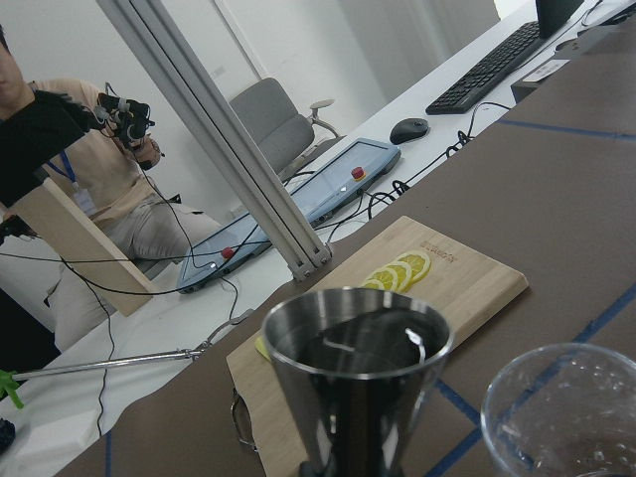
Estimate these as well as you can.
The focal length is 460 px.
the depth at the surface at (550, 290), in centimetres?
46.2 centimetres
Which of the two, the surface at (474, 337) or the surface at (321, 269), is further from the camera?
the surface at (321, 269)
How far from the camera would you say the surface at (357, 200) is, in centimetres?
106.5 centimetres
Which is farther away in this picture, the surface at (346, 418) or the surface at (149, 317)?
the surface at (149, 317)
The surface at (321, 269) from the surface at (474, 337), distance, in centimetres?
28.5 centimetres
